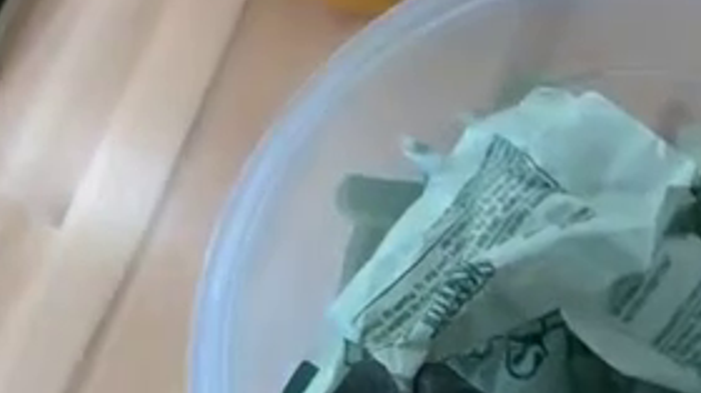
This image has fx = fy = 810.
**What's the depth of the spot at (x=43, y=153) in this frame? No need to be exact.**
~293 mm

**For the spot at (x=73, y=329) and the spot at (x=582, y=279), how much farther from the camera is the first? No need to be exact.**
~150 mm

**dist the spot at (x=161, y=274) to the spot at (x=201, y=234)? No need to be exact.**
~18 mm

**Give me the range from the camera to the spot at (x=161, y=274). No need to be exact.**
~245 mm

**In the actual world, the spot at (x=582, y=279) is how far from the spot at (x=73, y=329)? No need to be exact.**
~194 mm

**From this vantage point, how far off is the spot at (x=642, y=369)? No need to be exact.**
~102 mm

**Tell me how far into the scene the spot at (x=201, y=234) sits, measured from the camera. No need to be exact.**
~244 mm

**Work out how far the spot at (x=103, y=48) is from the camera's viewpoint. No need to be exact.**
~298 mm

